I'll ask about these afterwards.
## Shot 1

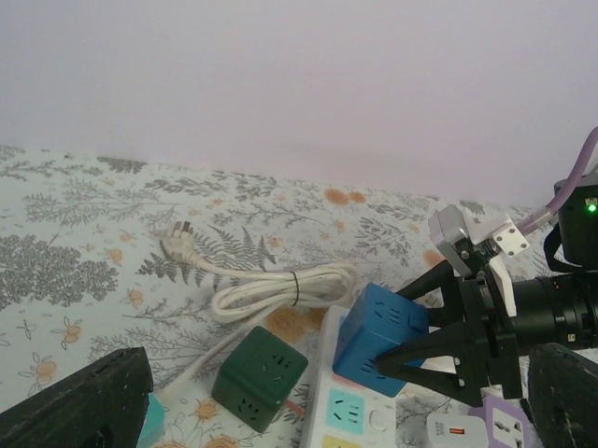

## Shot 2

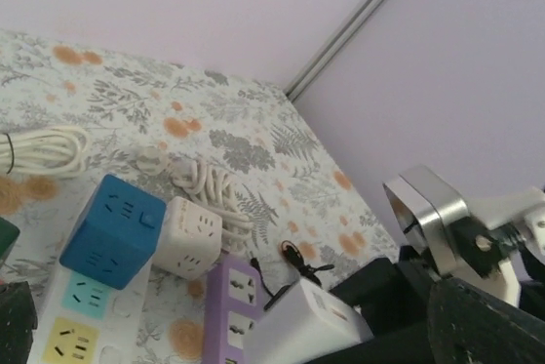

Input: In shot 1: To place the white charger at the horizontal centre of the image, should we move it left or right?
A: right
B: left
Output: B: left
